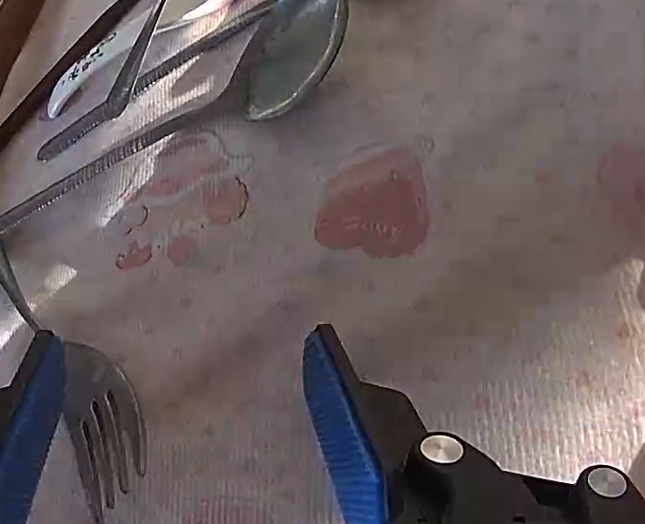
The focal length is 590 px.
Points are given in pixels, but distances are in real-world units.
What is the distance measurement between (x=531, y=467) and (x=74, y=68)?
0.222 m

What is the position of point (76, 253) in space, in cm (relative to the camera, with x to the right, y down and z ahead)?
(-8.3, -0.2, 18.6)

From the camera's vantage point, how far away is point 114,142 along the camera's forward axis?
0.202m

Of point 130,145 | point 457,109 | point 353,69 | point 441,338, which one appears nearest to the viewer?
point 441,338

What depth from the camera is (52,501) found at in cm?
14.7

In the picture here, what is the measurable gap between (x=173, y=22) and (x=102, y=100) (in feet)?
0.145

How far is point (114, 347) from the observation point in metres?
0.161

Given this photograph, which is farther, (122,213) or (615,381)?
(122,213)

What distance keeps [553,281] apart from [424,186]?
40 millimetres

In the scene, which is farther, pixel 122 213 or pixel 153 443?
pixel 122 213

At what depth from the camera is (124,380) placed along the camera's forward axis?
0.154 metres

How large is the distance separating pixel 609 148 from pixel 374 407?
79 millimetres

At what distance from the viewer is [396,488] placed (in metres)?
0.080

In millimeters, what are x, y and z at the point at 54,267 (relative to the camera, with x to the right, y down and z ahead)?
(-92, 3, 188)

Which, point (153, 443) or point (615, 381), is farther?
point (153, 443)

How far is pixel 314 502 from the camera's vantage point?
11.9cm

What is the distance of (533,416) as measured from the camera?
0.355 ft

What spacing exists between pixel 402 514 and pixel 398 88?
113mm

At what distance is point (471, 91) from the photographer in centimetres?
14.4

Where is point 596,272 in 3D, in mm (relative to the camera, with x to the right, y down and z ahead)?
(58, 4, 113)

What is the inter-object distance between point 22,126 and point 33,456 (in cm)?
20.6

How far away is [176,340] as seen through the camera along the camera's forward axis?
0.501ft

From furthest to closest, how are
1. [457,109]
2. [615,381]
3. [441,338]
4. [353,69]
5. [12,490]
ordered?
1. [353,69]
2. [457,109]
3. [441,338]
4. [615,381]
5. [12,490]
